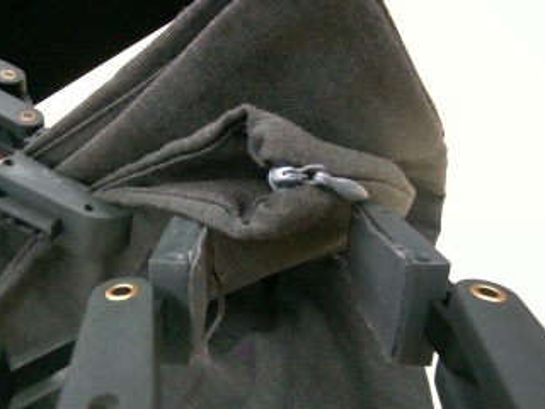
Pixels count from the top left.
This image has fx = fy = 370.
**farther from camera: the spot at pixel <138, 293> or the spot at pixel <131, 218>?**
The spot at pixel <131, 218> is the more distant one.

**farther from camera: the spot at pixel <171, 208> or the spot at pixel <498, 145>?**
The spot at pixel <498, 145> is the more distant one.

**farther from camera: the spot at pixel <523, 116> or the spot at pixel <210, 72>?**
The spot at pixel <523, 116> is the more distant one.

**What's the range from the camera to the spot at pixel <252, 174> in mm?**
Approximately 106 millimetres.

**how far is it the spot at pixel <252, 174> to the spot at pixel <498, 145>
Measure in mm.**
Straight line: 235 millimetres.

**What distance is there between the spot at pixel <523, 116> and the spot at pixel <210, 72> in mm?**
It comes to 281 millimetres.

